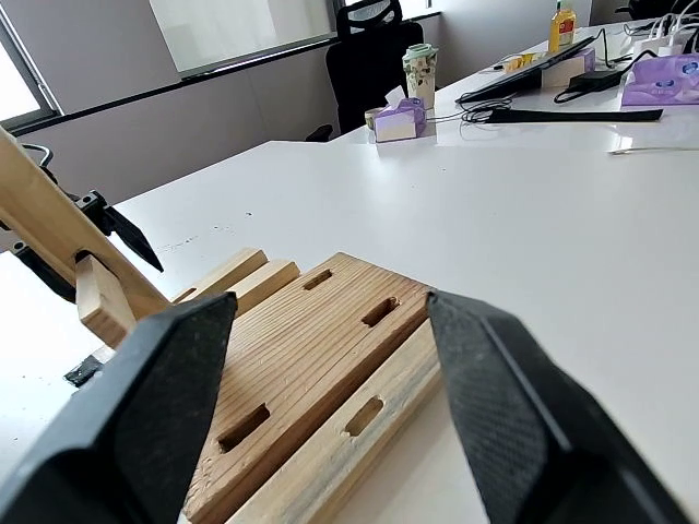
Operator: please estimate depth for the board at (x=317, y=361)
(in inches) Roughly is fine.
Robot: 9 inches
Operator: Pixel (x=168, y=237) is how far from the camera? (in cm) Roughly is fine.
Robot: 57 centimeters
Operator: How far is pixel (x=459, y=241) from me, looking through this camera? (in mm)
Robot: 364 millimeters
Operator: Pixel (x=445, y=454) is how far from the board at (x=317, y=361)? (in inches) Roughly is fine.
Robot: 4 inches
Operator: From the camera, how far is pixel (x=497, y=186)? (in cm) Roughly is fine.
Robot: 45 centimeters
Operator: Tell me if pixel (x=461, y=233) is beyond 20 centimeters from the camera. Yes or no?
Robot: Yes
